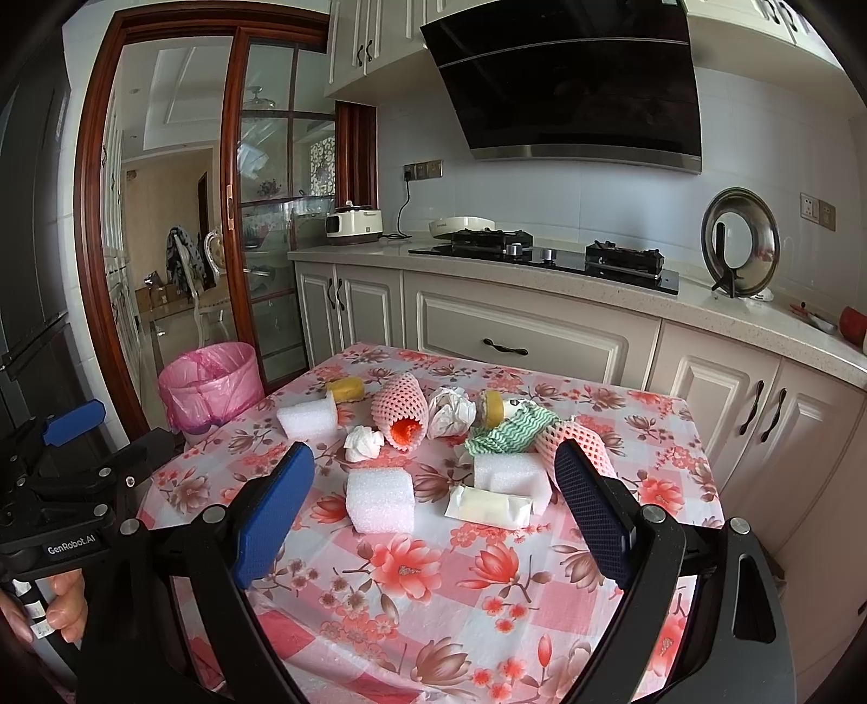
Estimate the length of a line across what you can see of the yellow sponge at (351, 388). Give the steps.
Real size ≈ 6.1 cm
Edges: (330, 393), (364, 386)
Size in pixels = √((364 - 330)² + (393 - 386)²) = 35 px
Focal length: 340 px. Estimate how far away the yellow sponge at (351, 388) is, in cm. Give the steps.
Distance = focal length · real size / size in pixels = 340 · 6.1 / 35 = 59.3 cm
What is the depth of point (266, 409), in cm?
56.2
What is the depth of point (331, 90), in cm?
120.0
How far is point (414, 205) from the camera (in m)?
1.591
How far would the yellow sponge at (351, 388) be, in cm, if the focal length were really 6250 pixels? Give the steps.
Distance = focal length · real size / size in pixels = 6250 · 6.1 / 35 = 1089.3 cm
